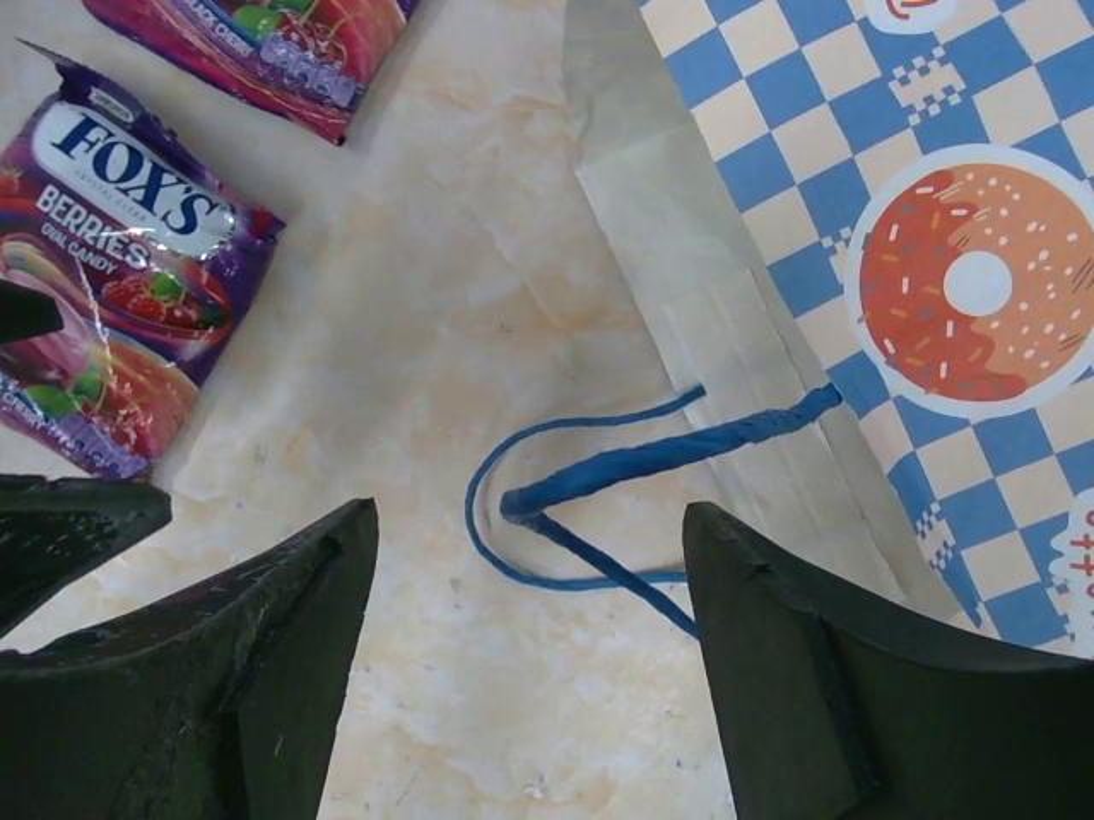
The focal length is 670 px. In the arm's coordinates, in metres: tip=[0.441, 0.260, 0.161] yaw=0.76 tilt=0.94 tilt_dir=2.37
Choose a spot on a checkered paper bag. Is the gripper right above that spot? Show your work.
Checkered paper bag: at (901, 144)
Spot straight below the gripper: (549, 482)
Gap right in the picture ≈ 0.073 m
Gap up in the picture ≈ 0.073 m
Picture right, in the arm's axes = (cos(yaw), sin(yaw)) = (cos(0.76), sin(0.76)) = (0.725, 0.689)
Picture up, in the arm's axes = (-sin(yaw), cos(yaw)) = (-0.689, 0.725)
Move = gap right × picture right + gap up × picture up = 0.073 × (0.725, 0.689) + 0.073 × (-0.689, 0.725) = (0.003, 0.103) m
New position = tip + move = (0.441, 0.260) + (0.003, 0.103) = (0.444, 0.363) m
Length of the move = √(0.003² + 0.103²) = 0.103 m
Lined up (within 0.02 m)? 0.103 ≥ 0.02, so no
